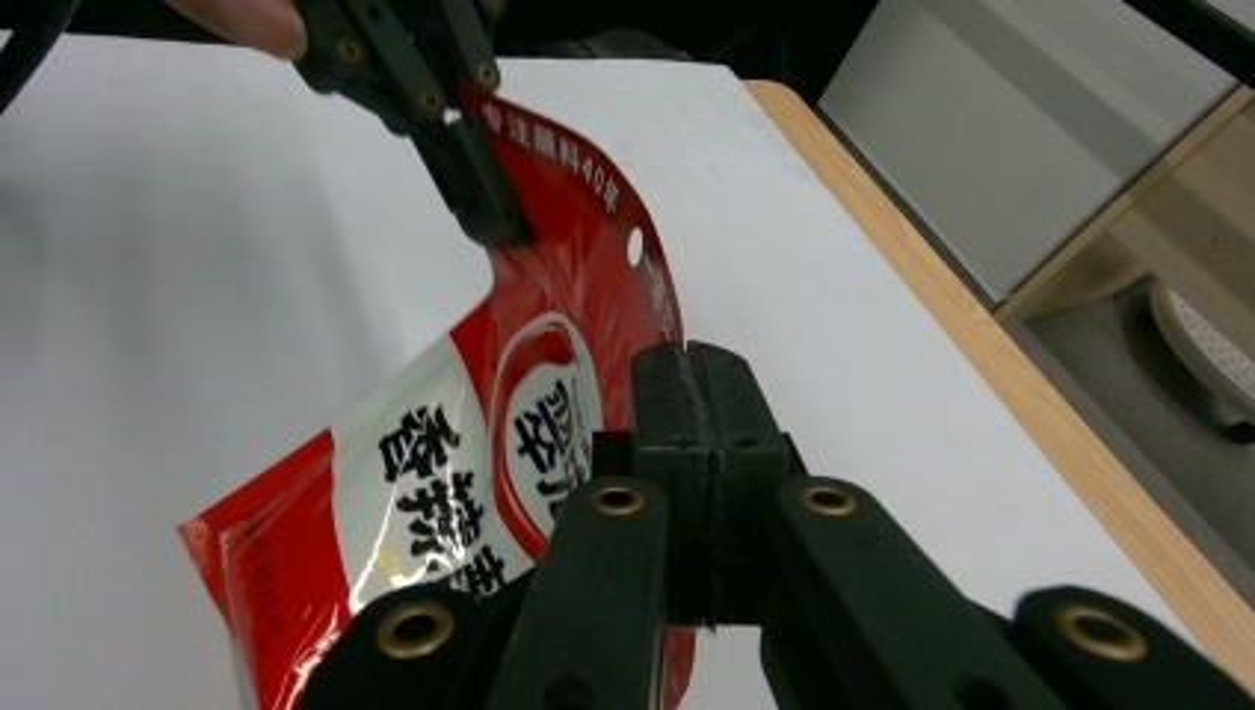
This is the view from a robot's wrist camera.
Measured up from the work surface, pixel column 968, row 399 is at 0 centimeters.
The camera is 26 centimeters above the work surface.
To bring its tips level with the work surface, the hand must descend 17 centimeters.
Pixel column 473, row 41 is 16 centimeters above the work surface.
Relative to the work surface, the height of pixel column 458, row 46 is 16 centimeters.
